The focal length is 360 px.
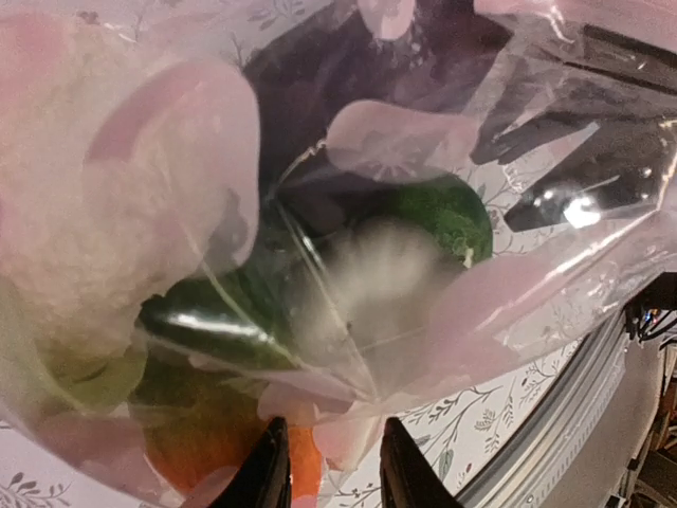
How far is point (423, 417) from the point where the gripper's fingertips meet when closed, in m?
0.14

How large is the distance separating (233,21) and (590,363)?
477 mm

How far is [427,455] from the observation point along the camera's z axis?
0.22 m

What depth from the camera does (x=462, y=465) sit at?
235mm

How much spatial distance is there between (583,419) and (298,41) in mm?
491

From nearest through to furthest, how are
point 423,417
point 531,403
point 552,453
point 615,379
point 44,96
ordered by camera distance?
point 44,96 → point 423,417 → point 531,403 → point 552,453 → point 615,379

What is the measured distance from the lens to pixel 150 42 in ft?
0.45

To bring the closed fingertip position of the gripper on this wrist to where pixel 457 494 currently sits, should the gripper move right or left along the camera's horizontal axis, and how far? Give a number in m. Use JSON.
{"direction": "right", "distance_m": 0.100}

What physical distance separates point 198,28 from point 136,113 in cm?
5.7

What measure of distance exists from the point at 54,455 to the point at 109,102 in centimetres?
16.5

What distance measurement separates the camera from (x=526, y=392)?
27.0 cm

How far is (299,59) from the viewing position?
16.9 cm

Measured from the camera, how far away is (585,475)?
0.37 meters

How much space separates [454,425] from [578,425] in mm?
253

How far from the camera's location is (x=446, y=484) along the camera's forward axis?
228 millimetres

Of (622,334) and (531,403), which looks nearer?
(531,403)

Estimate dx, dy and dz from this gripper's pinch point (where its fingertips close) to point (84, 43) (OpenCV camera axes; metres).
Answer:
(-0.120, -0.150, 0.032)

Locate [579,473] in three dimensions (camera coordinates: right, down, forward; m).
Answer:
(0.341, 0.315, 0.358)

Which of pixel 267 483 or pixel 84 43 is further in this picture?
pixel 84 43

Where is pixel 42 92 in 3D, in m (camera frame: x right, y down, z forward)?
(-0.135, -0.072, 0.117)

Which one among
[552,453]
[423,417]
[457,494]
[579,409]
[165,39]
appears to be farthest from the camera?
[579,409]

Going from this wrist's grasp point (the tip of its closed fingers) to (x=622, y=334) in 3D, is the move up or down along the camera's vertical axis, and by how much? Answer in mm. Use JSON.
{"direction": "down", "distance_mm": 72}

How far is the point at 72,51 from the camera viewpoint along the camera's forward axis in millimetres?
122

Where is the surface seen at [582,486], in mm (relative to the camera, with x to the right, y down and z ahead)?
(372, 358, 373)

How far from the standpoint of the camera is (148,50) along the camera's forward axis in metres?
0.14

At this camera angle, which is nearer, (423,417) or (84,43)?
(84,43)

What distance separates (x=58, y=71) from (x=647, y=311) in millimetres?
694
